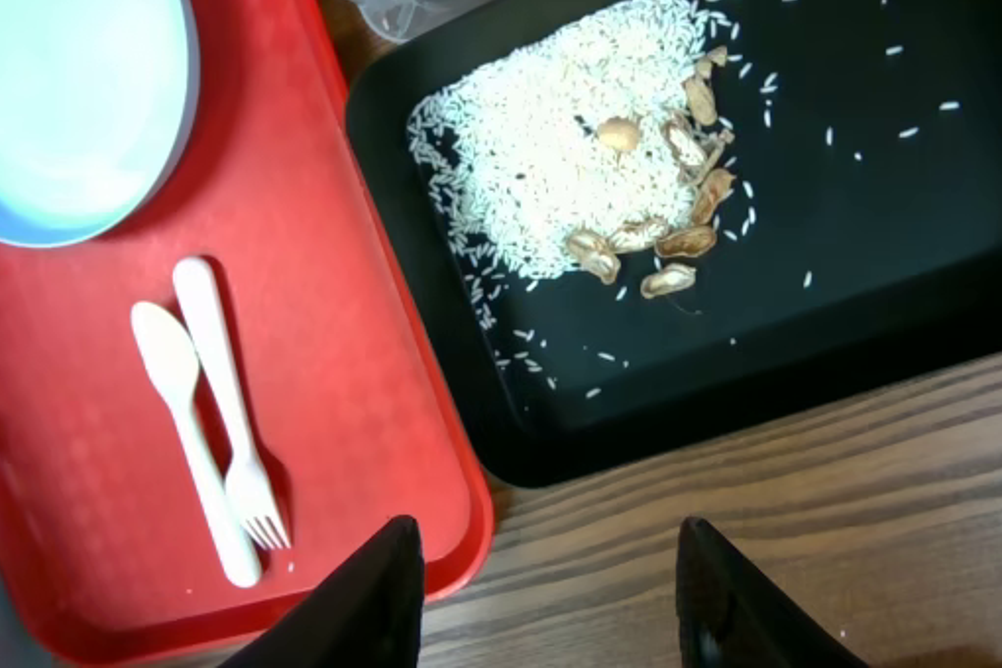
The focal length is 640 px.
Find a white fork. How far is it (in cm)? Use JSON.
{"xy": [250, 494], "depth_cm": 32.8}
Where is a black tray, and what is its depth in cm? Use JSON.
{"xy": [989, 238], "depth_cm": 25.4}
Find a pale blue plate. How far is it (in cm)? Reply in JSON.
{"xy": [63, 59], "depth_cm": 31.4}
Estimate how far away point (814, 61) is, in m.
0.25
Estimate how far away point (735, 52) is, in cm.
25.9
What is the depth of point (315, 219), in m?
0.31
